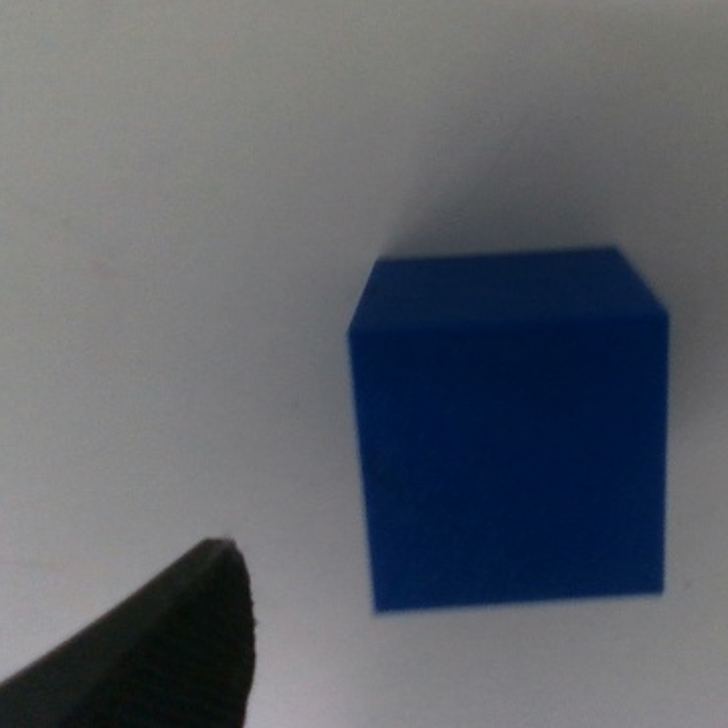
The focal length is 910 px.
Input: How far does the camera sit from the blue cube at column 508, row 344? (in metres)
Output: approximately 0.138 metres
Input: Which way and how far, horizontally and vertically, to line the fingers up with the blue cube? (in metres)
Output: left by 0.002 metres, then up by 0.027 metres
